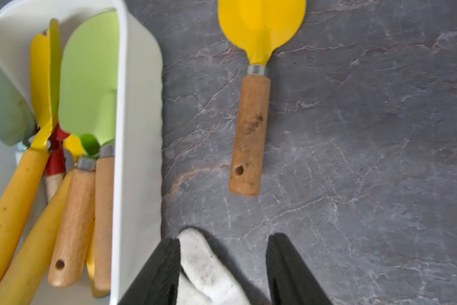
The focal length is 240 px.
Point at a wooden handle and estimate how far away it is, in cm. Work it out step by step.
Pixel: (255, 92)
Endpoints: (243, 194), (257, 74)
Span in pixels = √((257 − 243)² + (194 − 74)²) = 121 px
Real span ≈ 8.0 cm
Distance = focal length × real span / span in pixels = 240 × 8.0 / 121 = 15.9 cm
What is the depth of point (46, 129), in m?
0.204
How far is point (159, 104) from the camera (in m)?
0.209
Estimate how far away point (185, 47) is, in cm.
22.0
